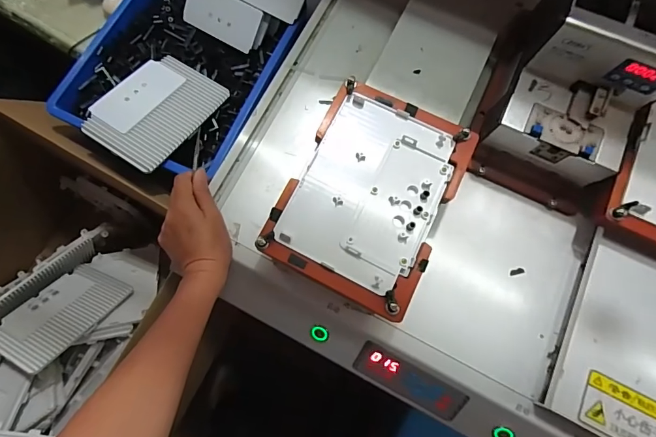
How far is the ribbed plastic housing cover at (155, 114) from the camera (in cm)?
62.3
